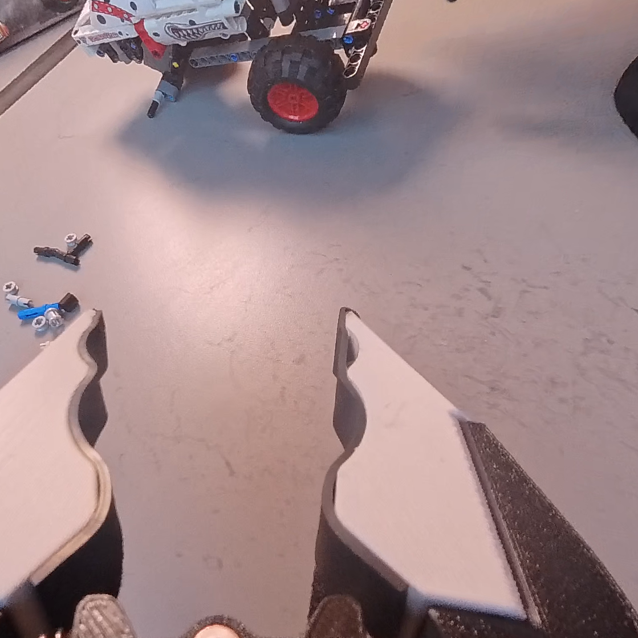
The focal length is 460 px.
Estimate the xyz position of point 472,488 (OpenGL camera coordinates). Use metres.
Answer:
(0.025, -0.029, -0.082)

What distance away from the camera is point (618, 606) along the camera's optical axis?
0.067 m

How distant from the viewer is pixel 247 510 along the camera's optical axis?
0.163 metres

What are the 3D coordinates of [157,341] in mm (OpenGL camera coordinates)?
(-80, -11, -211)

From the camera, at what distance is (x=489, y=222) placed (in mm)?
248

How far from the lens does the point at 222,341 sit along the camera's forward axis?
0.689 ft

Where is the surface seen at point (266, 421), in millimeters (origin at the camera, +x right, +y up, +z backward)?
(-24, -43, -185)

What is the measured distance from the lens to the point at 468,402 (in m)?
0.189

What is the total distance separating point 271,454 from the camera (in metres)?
0.176

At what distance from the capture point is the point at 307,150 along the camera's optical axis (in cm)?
29.4

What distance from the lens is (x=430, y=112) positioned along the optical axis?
306 millimetres

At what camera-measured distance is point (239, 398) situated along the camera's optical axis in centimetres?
19.2
